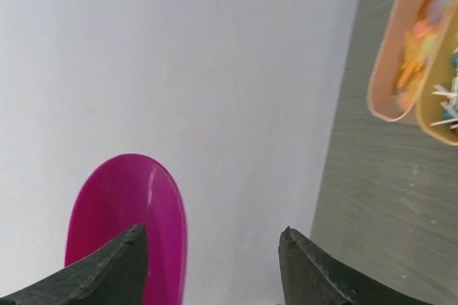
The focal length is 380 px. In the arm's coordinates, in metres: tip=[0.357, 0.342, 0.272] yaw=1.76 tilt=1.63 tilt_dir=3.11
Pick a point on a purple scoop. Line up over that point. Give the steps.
Purple scoop: pixel (129, 195)
Where the gripper would land: (212, 235)
Offset right in the picture ≈ 0.005 m (measured in the arm's xy plane; from this camera angle, the point appears left of the landing spot)
Offset up in the picture ≈ 0.008 m
Picture right, in the arm's axes = (cos(yaw), sin(yaw)) = (cos(1.76), sin(1.76)) = (-0.188, 0.982)
Picture up, in the arm's axes = (-sin(yaw), cos(yaw)) = (-0.982, -0.188)
Move = offset right × picture right + offset up × picture up = 0.005 × (-0.188, 0.982) + 0.008 × (-0.982, -0.188) = (-0.009, 0.003) m
Goal = tip + move = (0.357, 0.342) + (-0.009, 0.003) = (0.348, 0.345) m
Length of the move = √((-0.009)² + 0.003²) = 0.009 m
Lined up to begin with (within 0.02 m)? 0.009 < 0.02, so yes
